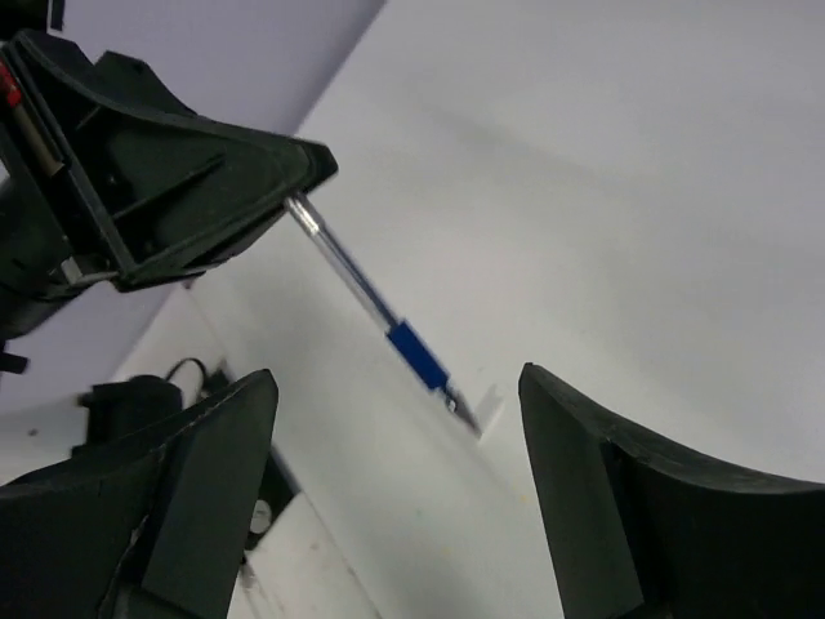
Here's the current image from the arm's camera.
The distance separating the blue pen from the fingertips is 0.045 m.
